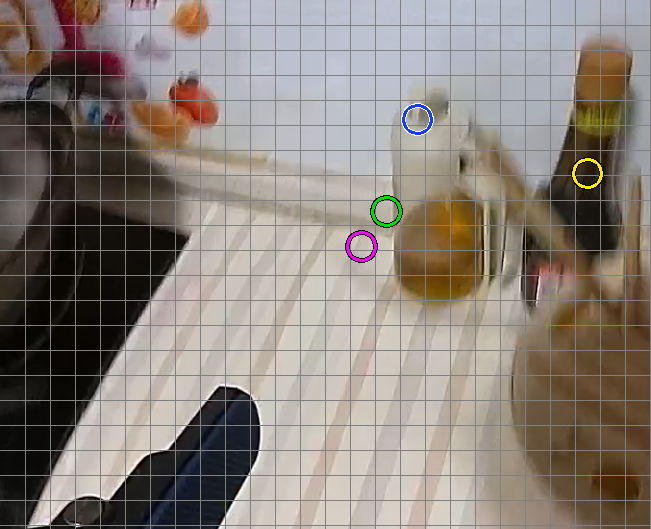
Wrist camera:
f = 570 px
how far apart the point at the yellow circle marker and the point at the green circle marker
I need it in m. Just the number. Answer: 0.226
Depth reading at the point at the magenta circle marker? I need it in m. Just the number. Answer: 0.546
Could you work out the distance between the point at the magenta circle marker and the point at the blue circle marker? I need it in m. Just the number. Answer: 0.191
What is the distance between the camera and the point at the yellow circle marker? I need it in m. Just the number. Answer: 0.343
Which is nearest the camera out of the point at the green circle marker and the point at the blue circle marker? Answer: point at the blue circle marker
